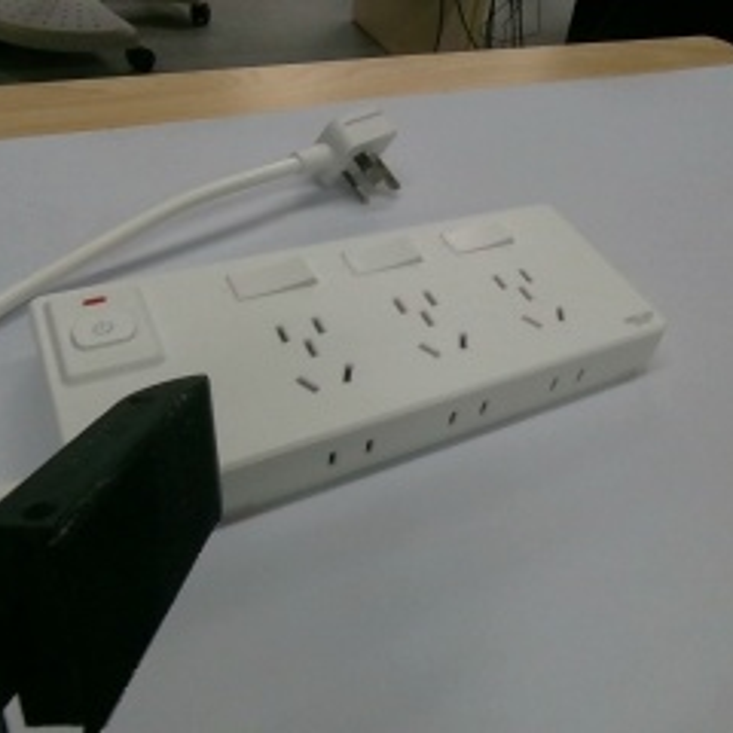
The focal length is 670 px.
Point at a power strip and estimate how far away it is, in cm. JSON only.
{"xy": [380, 343], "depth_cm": 22.5}
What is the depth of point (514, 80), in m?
0.499
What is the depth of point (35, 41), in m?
1.516
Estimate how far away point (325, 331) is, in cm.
22.4
